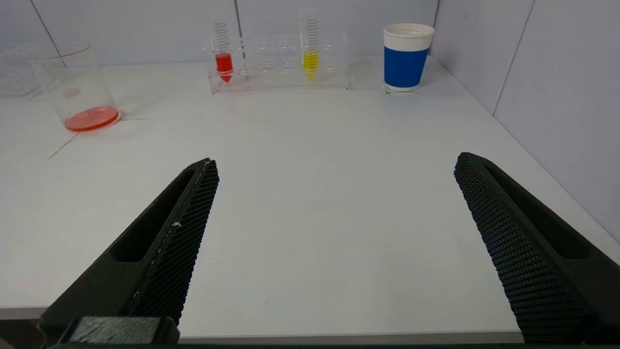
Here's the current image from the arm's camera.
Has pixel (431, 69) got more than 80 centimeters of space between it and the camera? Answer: nope
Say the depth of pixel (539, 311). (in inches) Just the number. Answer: 3.1
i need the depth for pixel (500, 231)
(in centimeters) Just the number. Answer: 9.5
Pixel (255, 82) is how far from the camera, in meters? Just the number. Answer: 0.544
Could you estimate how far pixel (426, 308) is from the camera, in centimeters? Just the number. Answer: 22.5
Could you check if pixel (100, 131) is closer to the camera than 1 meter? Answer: yep
